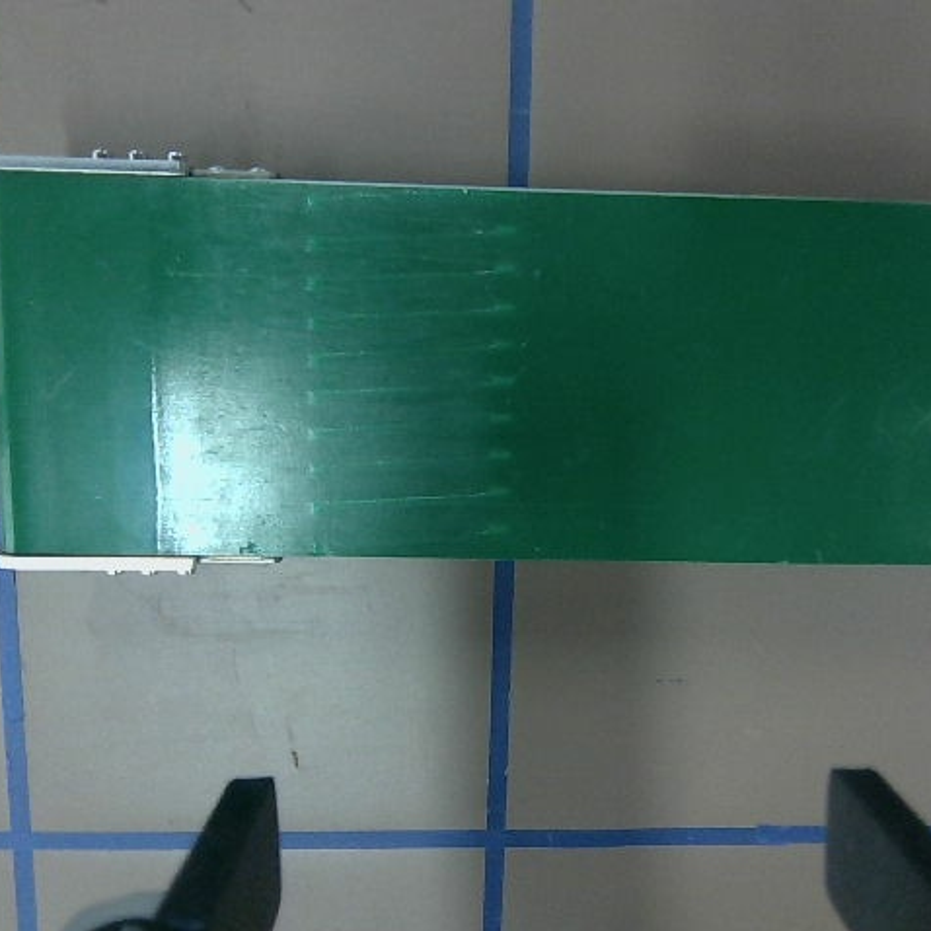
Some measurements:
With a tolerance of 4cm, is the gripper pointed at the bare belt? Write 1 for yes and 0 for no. 0
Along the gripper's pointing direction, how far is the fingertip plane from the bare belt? 21.6cm
